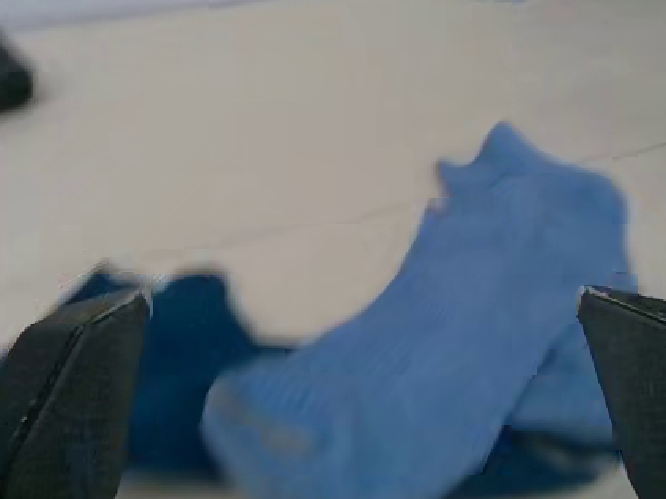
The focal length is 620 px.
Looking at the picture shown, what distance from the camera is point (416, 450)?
0.632 feet

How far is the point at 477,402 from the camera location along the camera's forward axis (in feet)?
0.692

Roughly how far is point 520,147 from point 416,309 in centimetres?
15.5

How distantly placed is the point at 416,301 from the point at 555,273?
6.2 cm

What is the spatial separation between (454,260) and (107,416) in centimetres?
21.1

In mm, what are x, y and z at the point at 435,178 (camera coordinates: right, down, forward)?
(57, -40, 354)

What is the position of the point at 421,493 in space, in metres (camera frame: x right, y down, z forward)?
(0.025, 0.069, 0.178)

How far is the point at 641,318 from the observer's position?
8.6 centimetres

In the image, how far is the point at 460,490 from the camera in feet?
0.643

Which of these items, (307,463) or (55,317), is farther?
(307,463)

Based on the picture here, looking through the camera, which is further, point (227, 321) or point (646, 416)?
point (227, 321)

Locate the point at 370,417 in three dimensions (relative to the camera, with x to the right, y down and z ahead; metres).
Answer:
(0.012, 0.055, 0.206)

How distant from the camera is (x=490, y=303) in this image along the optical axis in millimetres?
253

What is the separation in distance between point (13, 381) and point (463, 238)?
0.787ft

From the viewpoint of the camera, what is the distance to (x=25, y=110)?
441mm

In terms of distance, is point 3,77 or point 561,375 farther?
point 3,77

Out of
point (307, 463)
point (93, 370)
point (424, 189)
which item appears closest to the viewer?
point (93, 370)

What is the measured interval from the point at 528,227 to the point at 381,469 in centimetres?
15.2

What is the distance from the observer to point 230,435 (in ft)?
0.615

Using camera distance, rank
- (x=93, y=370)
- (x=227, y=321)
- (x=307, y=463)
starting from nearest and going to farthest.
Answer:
(x=93, y=370) → (x=307, y=463) → (x=227, y=321)

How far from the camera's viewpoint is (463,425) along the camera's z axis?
202 millimetres

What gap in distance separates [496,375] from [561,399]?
0.022m

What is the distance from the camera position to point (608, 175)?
356mm
